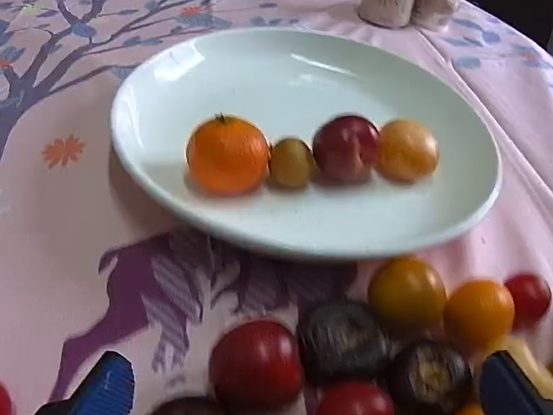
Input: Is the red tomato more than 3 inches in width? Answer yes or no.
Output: no
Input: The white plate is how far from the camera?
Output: 12.5 inches
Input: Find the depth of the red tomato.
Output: 6.3 inches
